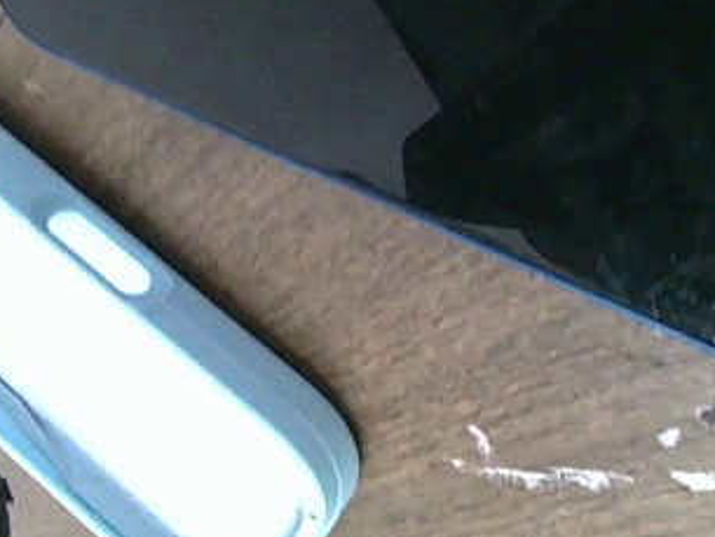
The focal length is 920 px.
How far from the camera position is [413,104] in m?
0.102

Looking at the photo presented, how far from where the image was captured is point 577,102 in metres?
0.090

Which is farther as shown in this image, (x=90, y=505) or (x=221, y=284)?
(x=90, y=505)

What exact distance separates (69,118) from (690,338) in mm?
103

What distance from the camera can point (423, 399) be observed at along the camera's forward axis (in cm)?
13.2

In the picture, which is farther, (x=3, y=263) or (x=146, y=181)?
(x=3, y=263)

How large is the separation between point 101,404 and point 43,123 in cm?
6.1

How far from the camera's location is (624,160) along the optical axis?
90 millimetres

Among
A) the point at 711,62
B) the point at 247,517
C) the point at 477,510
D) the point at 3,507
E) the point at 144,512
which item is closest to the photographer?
the point at 711,62

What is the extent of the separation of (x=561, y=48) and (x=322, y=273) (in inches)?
2.17

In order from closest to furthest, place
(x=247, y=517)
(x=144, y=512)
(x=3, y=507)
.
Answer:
(x=3, y=507) → (x=247, y=517) → (x=144, y=512)

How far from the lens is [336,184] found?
0.393 ft

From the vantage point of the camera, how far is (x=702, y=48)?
7.9 cm

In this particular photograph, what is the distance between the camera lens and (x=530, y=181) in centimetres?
9.8

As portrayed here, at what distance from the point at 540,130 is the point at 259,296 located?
6.3 cm

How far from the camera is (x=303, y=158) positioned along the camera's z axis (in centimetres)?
11.7

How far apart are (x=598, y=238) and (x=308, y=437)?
60 mm

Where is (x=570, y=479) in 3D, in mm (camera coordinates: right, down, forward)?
(29, 28, 123)

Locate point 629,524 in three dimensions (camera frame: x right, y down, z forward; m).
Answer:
(0.036, 0.033, 0.121)

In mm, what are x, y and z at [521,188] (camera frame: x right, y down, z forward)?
(18, -9, 99)

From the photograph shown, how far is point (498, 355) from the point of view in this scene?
0.119 meters

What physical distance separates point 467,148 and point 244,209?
0.146 feet
